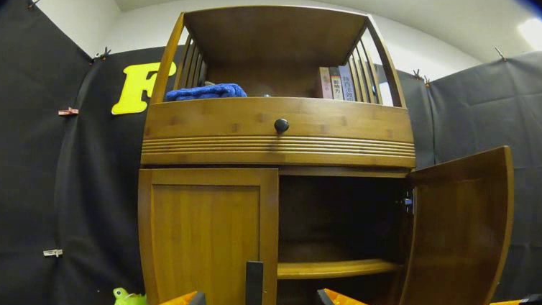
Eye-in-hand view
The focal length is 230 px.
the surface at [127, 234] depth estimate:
751mm
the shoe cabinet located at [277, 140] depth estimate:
424mm
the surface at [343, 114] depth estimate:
434mm
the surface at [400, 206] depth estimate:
421mm
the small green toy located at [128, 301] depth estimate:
415mm
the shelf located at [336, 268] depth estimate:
363mm
